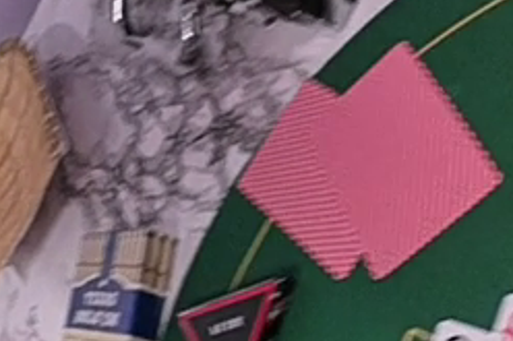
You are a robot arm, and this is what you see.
- Cutting the photo along a vertical line between the red-backed card at [406, 162] and the red-edged triangle at [226, 329], which half, right or left, would the red-backed card at [406, 162] end up in?
(a) left
(b) right
- (b) right
- Of the left or right border of the picture, which does the red-backed card at [406, 162] sit away from?
(a) right
(b) left
- (b) left
